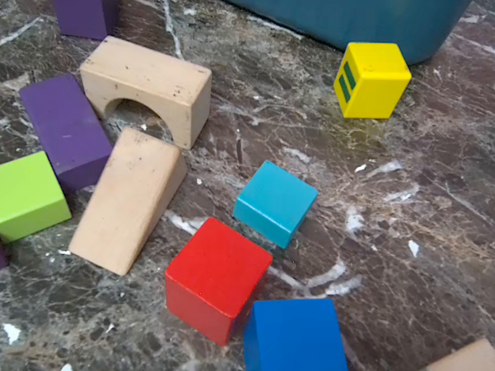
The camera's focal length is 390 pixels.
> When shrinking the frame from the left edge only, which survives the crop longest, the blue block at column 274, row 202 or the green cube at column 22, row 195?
The blue block.
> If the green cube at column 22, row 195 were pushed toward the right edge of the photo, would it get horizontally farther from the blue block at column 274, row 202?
No.
